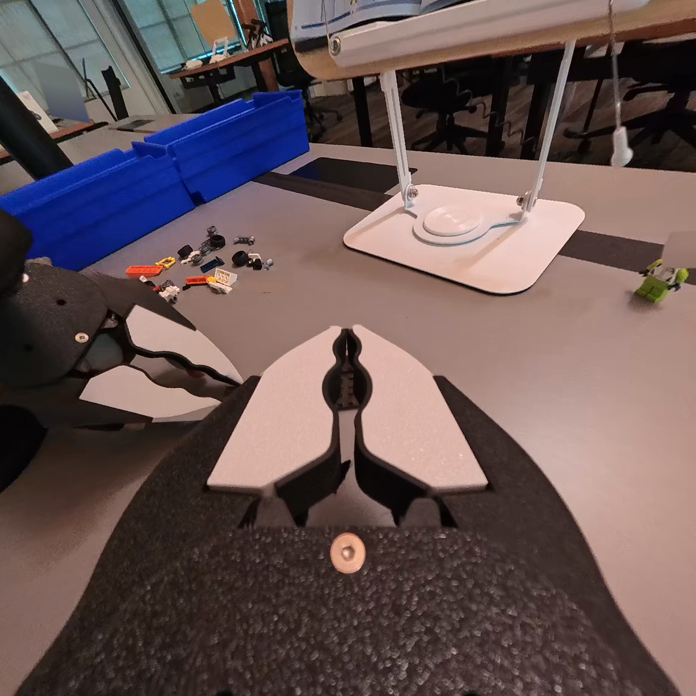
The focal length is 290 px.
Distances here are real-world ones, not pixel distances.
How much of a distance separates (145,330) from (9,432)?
18.4 centimetres

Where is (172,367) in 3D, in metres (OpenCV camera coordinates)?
(-0.173, 0.019, 0.287)

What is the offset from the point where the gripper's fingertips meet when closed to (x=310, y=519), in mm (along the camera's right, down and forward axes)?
(-22, 111, 30)

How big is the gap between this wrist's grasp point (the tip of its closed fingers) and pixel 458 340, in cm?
12.9

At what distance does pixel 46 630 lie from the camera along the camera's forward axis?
0.166 meters

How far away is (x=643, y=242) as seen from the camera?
26.3 cm

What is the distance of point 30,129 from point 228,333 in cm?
79.1

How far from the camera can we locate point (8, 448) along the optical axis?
243 mm

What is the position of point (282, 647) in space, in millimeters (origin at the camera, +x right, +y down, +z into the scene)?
(-9, 41, 40)

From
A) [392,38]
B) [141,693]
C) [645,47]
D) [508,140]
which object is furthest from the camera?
[508,140]

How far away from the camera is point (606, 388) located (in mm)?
187

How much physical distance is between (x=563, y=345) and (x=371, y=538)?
227mm

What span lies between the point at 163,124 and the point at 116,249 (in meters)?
0.814

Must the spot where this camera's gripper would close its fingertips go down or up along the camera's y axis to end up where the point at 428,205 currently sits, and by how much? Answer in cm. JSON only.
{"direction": "up", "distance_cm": 17.4}

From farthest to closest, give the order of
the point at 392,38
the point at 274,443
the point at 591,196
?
the point at 591,196
the point at 392,38
the point at 274,443

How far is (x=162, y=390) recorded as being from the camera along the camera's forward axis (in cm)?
19.7

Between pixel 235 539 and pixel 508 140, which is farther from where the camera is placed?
pixel 508 140

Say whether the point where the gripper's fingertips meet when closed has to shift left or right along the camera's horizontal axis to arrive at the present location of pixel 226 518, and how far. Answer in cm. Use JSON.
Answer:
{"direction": "left", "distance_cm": 2.4}

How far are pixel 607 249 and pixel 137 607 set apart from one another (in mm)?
372

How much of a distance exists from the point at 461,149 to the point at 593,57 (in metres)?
0.991

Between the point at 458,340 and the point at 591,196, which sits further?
the point at 591,196

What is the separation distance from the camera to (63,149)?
1.171 meters

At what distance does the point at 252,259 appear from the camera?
386mm

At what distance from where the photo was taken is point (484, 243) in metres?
0.304

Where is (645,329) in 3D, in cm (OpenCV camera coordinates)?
(21.2, -1.3, 20.8)

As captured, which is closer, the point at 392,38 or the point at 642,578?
the point at 642,578

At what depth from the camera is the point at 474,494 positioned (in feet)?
0.206
